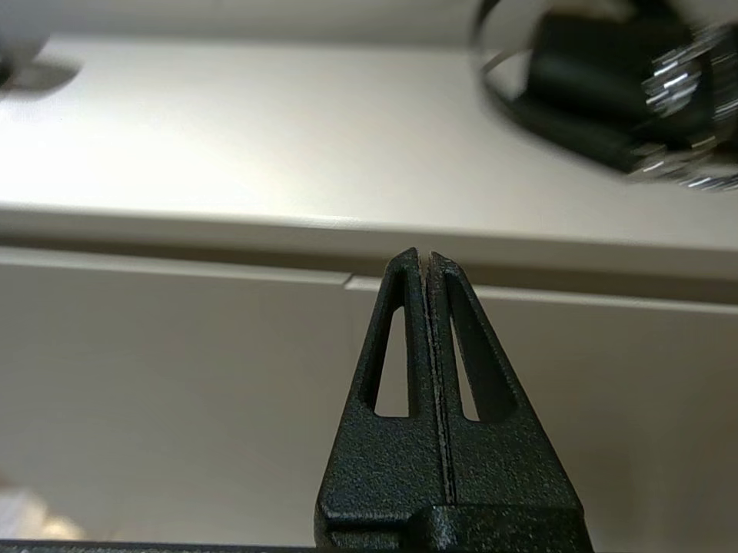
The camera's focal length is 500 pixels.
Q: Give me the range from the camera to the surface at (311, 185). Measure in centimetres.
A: 33.9 cm.
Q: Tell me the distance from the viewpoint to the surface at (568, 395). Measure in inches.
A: 15.1 in.
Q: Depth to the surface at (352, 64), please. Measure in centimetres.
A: 46.6 cm.
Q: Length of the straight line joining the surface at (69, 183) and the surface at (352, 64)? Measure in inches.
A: 10.3 in.
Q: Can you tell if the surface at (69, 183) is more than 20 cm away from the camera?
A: Yep.
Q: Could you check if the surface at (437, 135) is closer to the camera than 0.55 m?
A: Yep.
